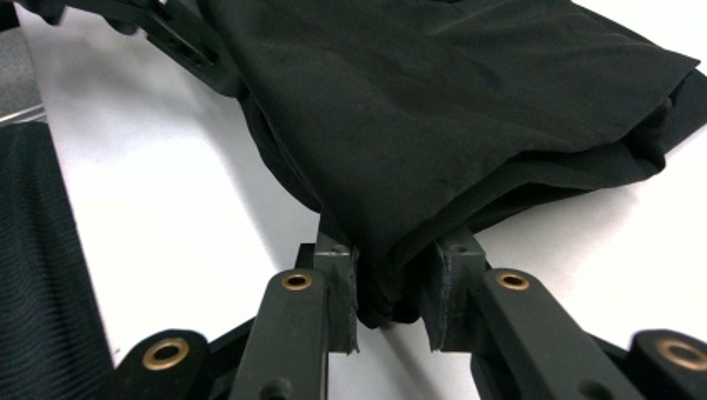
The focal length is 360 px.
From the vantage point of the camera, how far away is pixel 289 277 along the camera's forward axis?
0.229 feet

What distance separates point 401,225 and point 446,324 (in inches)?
0.88

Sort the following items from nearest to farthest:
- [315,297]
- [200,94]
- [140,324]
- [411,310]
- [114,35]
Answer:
[315,297], [411,310], [140,324], [200,94], [114,35]

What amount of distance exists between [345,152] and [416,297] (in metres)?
0.039

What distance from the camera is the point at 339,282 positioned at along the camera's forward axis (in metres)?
0.076

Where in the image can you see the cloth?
(434, 107)

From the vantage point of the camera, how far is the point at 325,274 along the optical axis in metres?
0.076

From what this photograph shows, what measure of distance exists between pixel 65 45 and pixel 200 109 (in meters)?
0.096

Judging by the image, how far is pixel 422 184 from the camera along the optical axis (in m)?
0.083

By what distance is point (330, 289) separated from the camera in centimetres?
7.6

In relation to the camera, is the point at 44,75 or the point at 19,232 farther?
the point at 19,232

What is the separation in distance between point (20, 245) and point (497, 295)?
0.264m

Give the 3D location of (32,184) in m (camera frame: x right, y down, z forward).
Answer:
(-0.209, -0.010, 0.234)

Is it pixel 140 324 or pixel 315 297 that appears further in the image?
pixel 140 324

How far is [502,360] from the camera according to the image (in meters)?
0.063

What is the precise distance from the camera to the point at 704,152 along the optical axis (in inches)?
6.33

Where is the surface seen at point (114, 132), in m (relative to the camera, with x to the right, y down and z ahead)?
(-0.107, -0.030, 0.161)

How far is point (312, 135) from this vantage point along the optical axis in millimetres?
92
